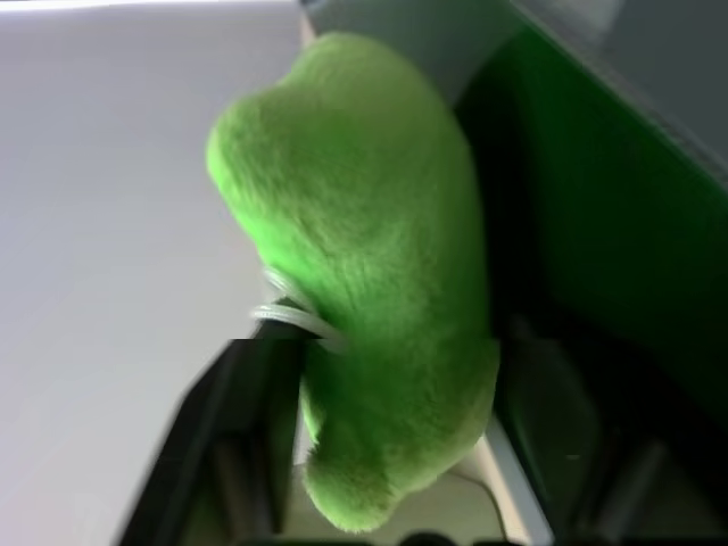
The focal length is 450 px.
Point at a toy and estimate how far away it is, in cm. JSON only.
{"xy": [342, 167], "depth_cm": 7.0}
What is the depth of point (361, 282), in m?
0.078
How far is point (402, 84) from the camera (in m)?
0.079
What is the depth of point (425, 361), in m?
0.083
